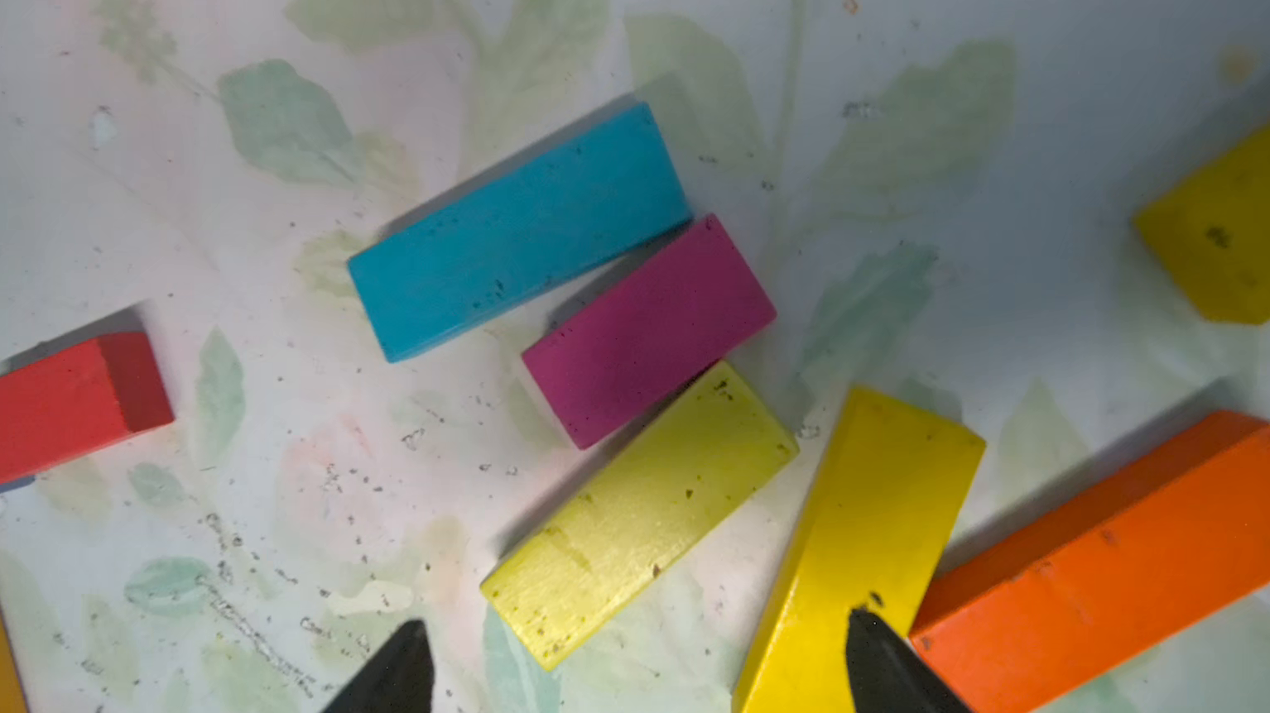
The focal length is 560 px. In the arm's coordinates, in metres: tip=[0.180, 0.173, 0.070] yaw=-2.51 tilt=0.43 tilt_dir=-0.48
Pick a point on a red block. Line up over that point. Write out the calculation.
Red block: pixel (84, 397)
Where the gripper would land: (661, 514)
Gap right in the image ≈ -0.175 m
Gap up in the image ≈ 0.020 m
Image right, in the arm's axes = (cos(yaw), sin(yaw)) = (cos(-2.51), sin(-2.51)) = (-0.807, -0.590)
Image up, in the arm's axes = (-sin(yaw), cos(yaw)) = (0.590, -0.807)
Move = gap right * image right + gap up * image up = -0.175 * (-0.807, -0.590) + 0.020 * (0.590, -0.807) = (0.153, 0.087) m
New position = tip + move = (0.180, 0.173) + (0.153, 0.087) = (0.333, 0.260) m
Distance to move = sqrt(0.153^2 + 0.087^2) = 0.176 m
Lined up before the move (within 0.02 m)? 0.176 >= 0.02, so no
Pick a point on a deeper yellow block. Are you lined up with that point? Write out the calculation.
Deeper yellow block: pixel (891, 486)
Where the gripper would land: (661, 514)
Gap right in the image ≈ 0.053 m
Gap up in the image ≈ 0.010 m
Image right, in the arm's axes = (cos(yaw), sin(yaw)) = (cos(-2.51), sin(-2.51)) = (-0.807, -0.590)
Image up, in the arm's axes = (-sin(yaw), cos(yaw)) = (0.590, -0.807)
Move = gap right * image right + gap up * image up = 0.053 * (-0.807, -0.590) + 0.010 * (0.590, -0.807) = (-0.037, -0.039) m
New position = tip + move = (0.180, 0.173) + (-0.037, -0.039) = (0.143, 0.134) m
Distance to move = sqrt((-0.037)^2 + (-0.039)^2) = 0.054 m
Lined up (within 0.02 m)? 0.054 >= 0.02, so no
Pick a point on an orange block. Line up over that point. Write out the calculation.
Orange block: pixel (1216, 514)
Where the gripper would land: (661, 514)
Gap right in the image ≈ 0.121 m
Gap up in the image ≈ 0.009 m
Image right, in the arm's axes = (cos(yaw), sin(yaw)) = (cos(-2.51), sin(-2.51)) = (-0.807, -0.590)
Image up, in the arm's axes = (-sin(yaw), cos(yaw)) = (0.590, -0.807)
Move = gap right * image right + gap up * image up = 0.121 * (-0.807, -0.590) + 0.009 * (0.590, -0.807) = (-0.092, -0.079) m
New position = tip + move = (0.180, 0.173) + (-0.092, -0.079) = (0.088, 0.094) m
Distance to move = sqrt((-0.092)^2 + (-0.079)^2) = 0.121 m
Lined up before the move (within 0.02 m)? 0.121 >= 0.02, so no
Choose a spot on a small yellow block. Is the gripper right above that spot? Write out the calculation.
Small yellow block: pixel (714, 445)
Where the gripper would land: (661, 514)
Gap right in the image ≈ 0.012 m
Gap up in the image ≈ 0.017 m
Image right, in the arm's axes = (cos(yaw), sin(yaw)) = (cos(-2.51), sin(-2.51)) = (-0.807, -0.590)
Image up, in the arm's axes = (-sin(yaw), cos(yaw)) = (0.590, -0.807)
Move = gap right * image right + gap up * image up = 0.012 * (-0.807, -0.590) + 0.017 * (0.590, -0.807) = (0.000, -0.021) m
New position = tip + move = (0.180, 0.173) + (0.000, -0.021) = (0.180, 0.152) m
Distance to move = sqrt(0.000^2 + (-0.021)^2) = 0.021 m
Lined up (within 0.02 m)? 0.021 >= 0.02, so no
